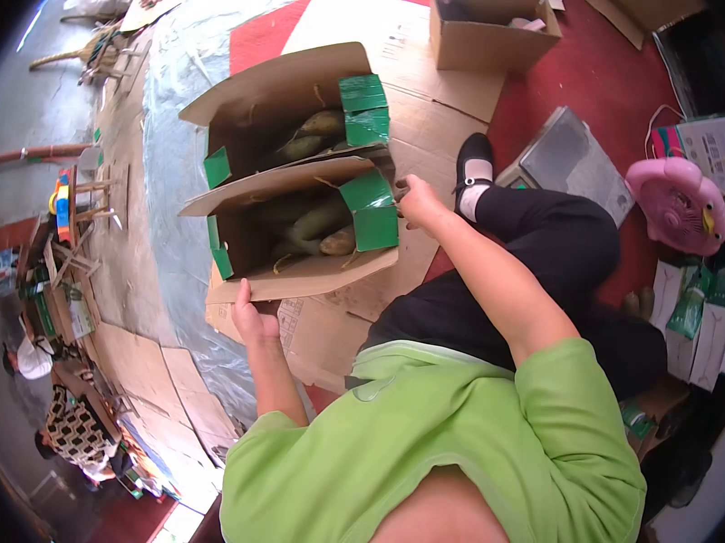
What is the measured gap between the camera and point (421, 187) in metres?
0.382

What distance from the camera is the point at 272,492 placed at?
15.5cm

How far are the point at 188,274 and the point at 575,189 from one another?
1.195 m

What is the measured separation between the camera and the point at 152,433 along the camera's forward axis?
1397 mm

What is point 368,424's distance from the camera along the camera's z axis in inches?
8.09

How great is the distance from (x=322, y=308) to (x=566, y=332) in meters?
0.657

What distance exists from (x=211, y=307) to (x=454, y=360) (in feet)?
2.817

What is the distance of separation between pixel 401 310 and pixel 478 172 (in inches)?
15.27

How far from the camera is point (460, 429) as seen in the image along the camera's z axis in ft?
0.656

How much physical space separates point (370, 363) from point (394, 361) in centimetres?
5.7

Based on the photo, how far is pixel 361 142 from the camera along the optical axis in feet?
1.343

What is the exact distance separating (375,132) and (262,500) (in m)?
0.478

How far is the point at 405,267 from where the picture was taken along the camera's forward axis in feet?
2.344

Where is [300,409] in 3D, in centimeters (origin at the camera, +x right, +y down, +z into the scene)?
(-9.8, 21.5, 38.7)

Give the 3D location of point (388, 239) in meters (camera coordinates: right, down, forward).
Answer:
(0.040, -0.049, 0.432)

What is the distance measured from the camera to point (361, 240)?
1.385ft

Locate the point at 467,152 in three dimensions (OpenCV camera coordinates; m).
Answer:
(0.254, -0.292, 0.599)

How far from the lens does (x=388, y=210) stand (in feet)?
1.382
